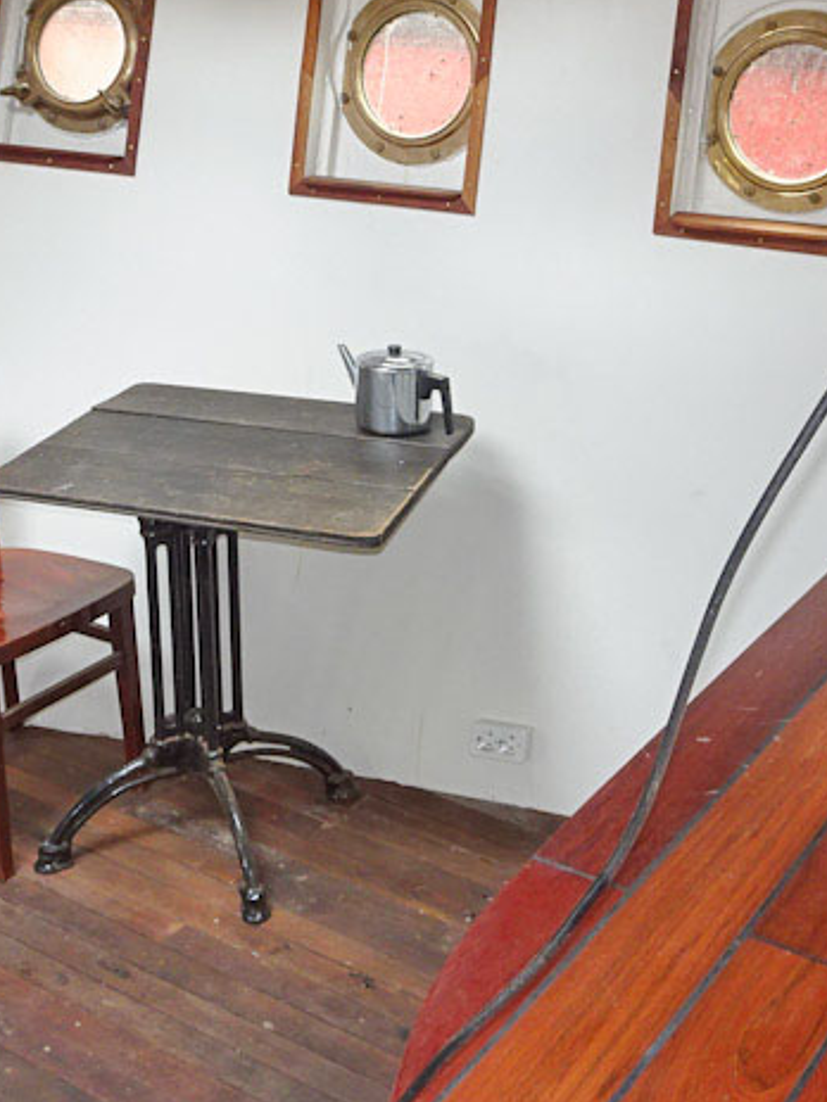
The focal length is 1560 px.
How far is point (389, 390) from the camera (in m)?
2.580
